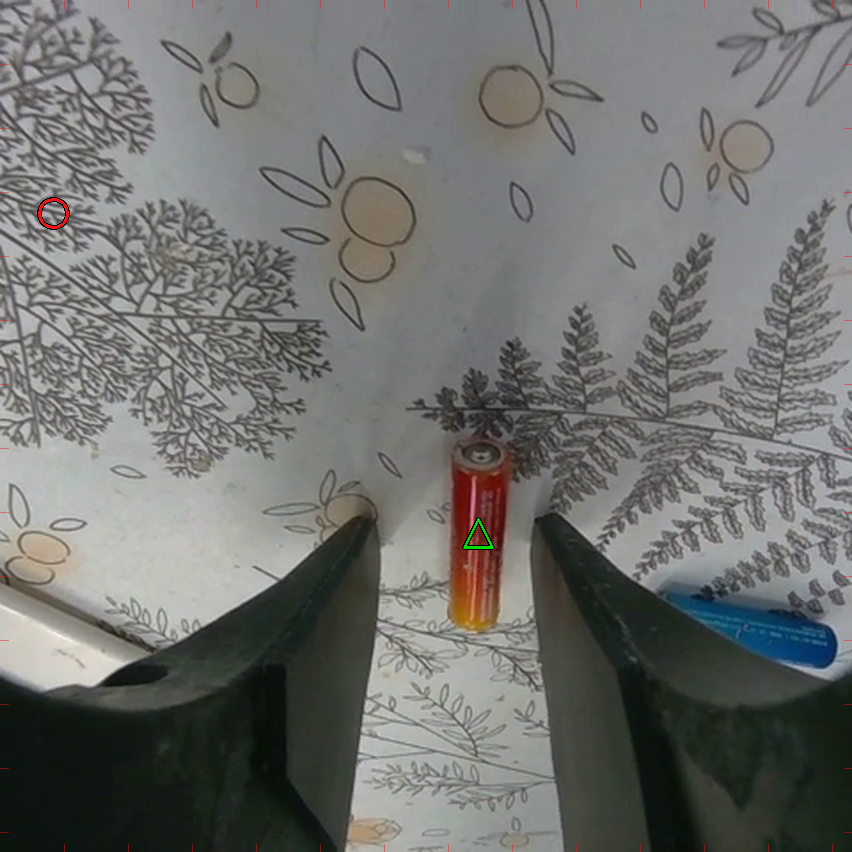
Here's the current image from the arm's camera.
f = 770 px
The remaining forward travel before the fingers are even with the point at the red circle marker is 0.4 inches.
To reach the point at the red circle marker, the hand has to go left.
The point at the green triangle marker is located 0.3 inches from the end effector's fingertips.
